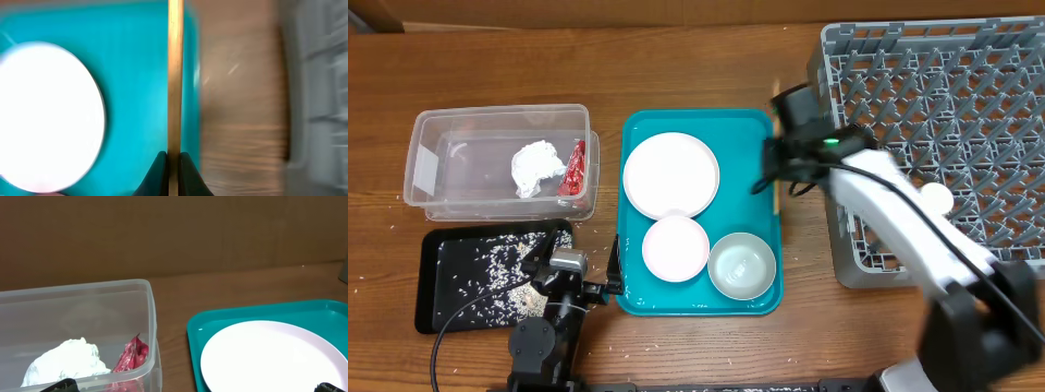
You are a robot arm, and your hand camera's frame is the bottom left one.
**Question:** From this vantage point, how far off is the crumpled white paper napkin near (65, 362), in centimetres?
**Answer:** I'd say 29.3 cm.

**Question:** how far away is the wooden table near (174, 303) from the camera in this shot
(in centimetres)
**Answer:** 49.9 cm or so.

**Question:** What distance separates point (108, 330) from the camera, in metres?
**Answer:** It's roughly 0.375 m from the lens.

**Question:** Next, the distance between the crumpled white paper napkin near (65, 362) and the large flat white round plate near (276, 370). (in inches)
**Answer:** ~10.3 in

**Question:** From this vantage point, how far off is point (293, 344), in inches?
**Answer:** Point (293, 344) sits about 13.3 in away.

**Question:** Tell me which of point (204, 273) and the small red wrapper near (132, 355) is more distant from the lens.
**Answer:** Point (204, 273).

